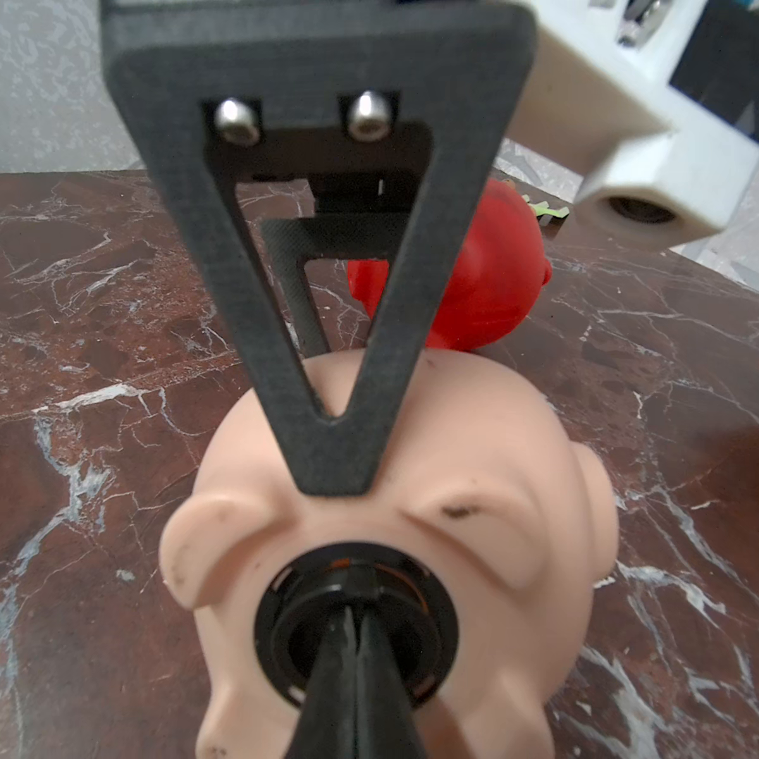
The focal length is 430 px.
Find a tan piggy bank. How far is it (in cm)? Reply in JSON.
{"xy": [488, 501], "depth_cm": 7.6}
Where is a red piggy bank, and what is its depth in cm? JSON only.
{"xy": [501, 272], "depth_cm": 23.6}
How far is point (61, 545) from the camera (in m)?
0.171
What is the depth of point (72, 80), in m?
0.498
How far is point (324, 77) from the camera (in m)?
0.062
